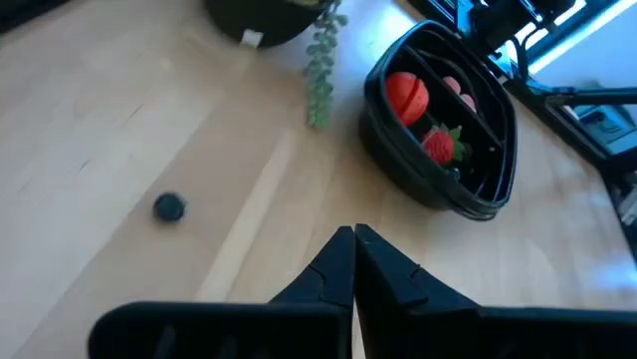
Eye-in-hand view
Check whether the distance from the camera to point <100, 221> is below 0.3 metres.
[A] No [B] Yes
B
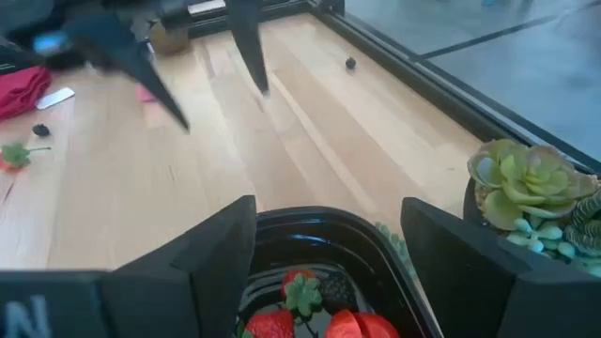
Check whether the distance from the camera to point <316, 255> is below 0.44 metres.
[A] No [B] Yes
B
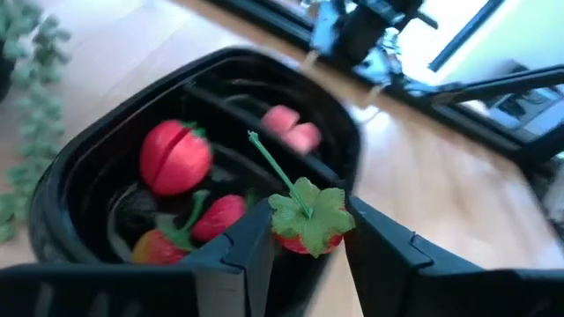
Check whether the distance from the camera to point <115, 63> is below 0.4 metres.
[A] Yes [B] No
A
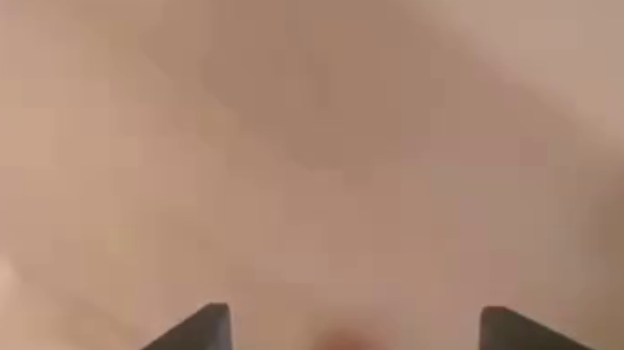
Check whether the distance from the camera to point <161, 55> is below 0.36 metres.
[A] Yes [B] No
A
